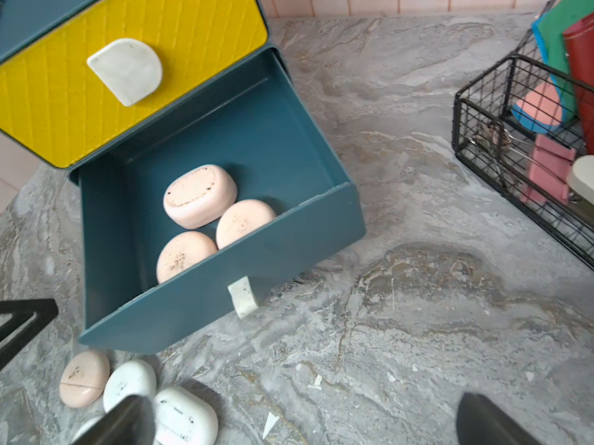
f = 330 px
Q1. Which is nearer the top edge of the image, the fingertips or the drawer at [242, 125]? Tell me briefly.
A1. The drawer at [242, 125] is nearer the top of the image than the fingertips.

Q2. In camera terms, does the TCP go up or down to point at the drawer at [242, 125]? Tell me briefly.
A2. Go up.

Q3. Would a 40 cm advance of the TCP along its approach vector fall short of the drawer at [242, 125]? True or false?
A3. False

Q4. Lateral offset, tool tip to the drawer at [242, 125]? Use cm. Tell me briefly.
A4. Probably 6.5 cm to the left.

